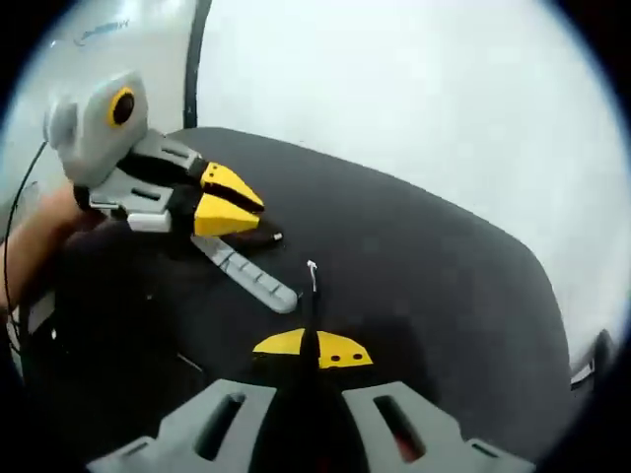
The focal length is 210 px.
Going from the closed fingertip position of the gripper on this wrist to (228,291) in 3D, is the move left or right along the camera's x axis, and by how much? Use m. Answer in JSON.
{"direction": "left", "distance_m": 0.077}

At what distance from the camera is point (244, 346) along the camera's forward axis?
115 mm

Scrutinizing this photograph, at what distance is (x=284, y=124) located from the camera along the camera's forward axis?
1.681 ft

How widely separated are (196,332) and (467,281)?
26.9cm

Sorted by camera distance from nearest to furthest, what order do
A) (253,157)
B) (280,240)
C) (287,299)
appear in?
(287,299)
(280,240)
(253,157)

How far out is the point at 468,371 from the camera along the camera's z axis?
0.342 feet

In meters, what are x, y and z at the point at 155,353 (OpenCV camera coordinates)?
(-0.106, 0.079, 0.092)

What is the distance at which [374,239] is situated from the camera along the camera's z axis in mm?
229

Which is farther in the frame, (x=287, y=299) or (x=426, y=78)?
(x=426, y=78)

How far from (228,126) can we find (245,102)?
12.7 centimetres

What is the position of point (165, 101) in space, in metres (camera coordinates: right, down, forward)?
(-0.619, -0.559, 0.564)

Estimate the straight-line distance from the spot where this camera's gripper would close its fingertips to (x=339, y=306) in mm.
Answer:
26

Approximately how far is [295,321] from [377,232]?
0.497 ft

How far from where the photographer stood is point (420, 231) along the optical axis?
26.1cm

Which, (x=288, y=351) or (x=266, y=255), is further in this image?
(x=266, y=255)

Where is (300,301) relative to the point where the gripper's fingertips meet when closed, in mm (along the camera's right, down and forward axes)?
(-22, -6, 25)

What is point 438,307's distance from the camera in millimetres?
159

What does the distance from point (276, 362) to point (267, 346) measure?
14 mm

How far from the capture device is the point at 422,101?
12.24 inches

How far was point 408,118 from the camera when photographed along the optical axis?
1.139 ft

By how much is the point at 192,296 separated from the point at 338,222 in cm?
17.6

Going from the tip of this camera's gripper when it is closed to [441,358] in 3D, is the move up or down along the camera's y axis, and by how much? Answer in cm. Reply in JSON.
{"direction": "down", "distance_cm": 3.9}

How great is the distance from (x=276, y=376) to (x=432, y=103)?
0.465 meters

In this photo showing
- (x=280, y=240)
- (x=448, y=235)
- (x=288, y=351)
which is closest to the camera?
(x=288, y=351)

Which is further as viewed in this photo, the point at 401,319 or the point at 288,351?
the point at 401,319

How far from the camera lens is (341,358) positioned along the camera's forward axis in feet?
0.259

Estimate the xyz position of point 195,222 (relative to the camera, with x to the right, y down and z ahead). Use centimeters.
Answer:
(-8.2, -0.9, 12.9)
